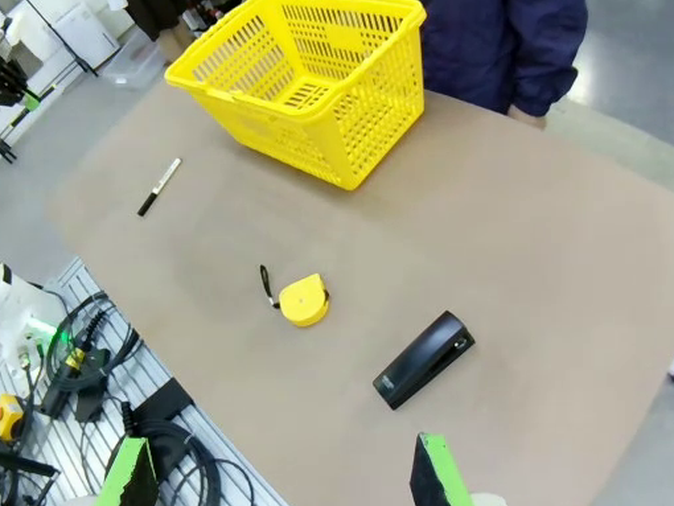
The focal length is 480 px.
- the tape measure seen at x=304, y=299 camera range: 59.3 centimetres
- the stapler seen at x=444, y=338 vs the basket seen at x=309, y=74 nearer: the stapler
